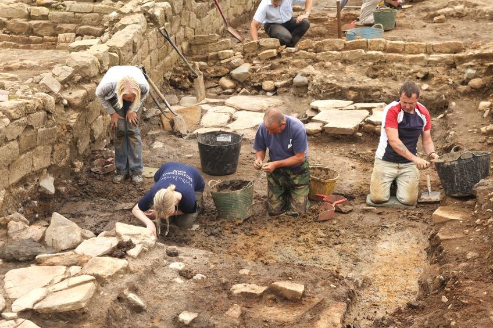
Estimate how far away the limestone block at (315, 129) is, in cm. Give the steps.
Opposite edges: (304, 125), (323, 125)
Actual span ~ 28.9 cm
Span in pixels = 323 - 304 = 19 px
Focal length ~ 610 px
Distance = focal length * actual span / span in pixels = 610 * 28.9 / 19 = 927.8 cm
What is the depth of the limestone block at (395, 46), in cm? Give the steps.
Opposite edges: (385, 46), (404, 47)
Actual span ~ 34.3 cm
Span in pixels = sqrt((404 - 385)**2 + (47 - 46)**2) = 19 px
Distance = focal length * actual span / span in pixels = 610 * 34.3 / 19 = 1101.2 cm
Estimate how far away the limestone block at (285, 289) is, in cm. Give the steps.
Opposite edges: (269, 286), (303, 293)
Actual span ~ 28.7 cm
Span in pixels = sqrt((303 - 269)**2 + (293 - 286)**2) = 35 px
Distance = focal length * actual span / span in pixels = 610 * 28.7 / 35 = 500.2 cm
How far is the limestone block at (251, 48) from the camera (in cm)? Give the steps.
Opposite edges: (243, 47), (259, 47)
Actual span ~ 31.4 cm
Span in pixels = 259 - 243 = 16 px
Distance = focal length * actual span / span in pixels = 610 * 31.4 / 16 = 1197.1 cm
